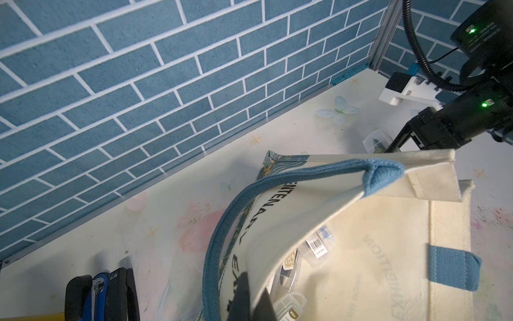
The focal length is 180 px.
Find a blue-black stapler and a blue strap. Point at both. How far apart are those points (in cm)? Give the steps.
Blue-black stapler: at (100, 298), depth ≈ 33.2 cm
Blue strap: at (455, 265), depth ≈ 21.0 cm
Offset in the image plane ≈ 53.2 cm
Depth offset = 33.2 − 21.0 = 12.2 cm
Distance = √(offset in the image plane² + depth offset²) = √(53.2² + 12.2²) = 54.6 cm
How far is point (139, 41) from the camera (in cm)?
29.4
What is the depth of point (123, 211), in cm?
43.7
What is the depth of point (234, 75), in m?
0.417
